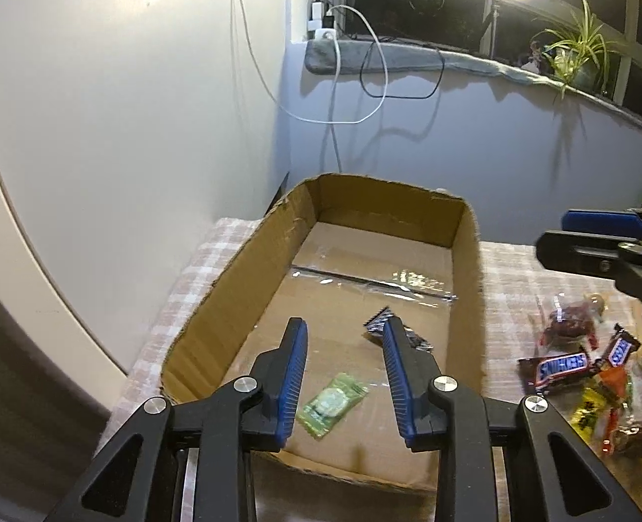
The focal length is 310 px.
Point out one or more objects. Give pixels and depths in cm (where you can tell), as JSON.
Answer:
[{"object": "yellow packet", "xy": [591, 410]}, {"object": "green sweet", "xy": [333, 398], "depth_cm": 18.8}, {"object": "checked worktop", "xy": [510, 276], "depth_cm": 28.4}]

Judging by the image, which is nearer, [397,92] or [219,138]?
[219,138]

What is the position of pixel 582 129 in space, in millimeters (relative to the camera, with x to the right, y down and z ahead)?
(666, -334, 513)

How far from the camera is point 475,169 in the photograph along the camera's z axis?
662mm

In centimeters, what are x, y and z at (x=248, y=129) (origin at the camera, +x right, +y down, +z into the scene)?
(-12.0, -21.1, 45.2)

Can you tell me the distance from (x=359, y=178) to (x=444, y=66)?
1.462ft

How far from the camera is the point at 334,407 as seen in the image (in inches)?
7.22

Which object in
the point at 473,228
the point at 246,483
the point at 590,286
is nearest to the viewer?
the point at 246,483

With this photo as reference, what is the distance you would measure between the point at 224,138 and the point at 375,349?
32.7 centimetres

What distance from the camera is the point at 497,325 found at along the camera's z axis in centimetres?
23.9

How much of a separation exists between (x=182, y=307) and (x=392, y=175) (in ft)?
1.976

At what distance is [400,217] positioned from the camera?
31.3cm

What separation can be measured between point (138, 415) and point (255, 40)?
0.517 m

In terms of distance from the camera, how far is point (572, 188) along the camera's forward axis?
0.623 meters

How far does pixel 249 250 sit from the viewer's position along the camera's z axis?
23.2 cm

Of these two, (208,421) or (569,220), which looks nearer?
(208,421)

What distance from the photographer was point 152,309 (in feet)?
0.872

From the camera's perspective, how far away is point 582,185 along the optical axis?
0.607 metres
